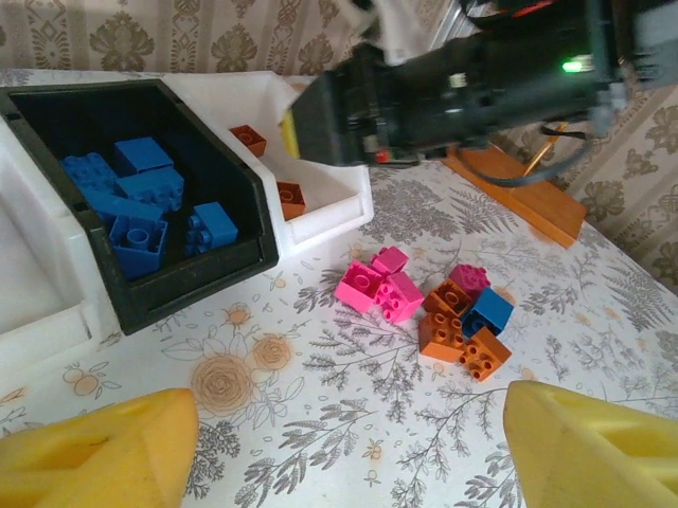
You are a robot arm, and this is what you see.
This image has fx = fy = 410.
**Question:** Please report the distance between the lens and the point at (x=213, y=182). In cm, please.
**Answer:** That's 32.5 centimeters.

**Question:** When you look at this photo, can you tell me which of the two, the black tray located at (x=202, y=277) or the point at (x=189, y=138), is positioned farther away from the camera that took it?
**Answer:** The point at (x=189, y=138).

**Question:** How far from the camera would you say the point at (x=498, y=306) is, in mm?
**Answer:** Maybe 371 millimeters.

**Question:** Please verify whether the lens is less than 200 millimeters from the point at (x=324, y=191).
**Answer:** No.

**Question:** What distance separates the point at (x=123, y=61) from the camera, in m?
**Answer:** About 0.480 meters from the camera.

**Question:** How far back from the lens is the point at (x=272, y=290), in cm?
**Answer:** 33.6 centimeters.

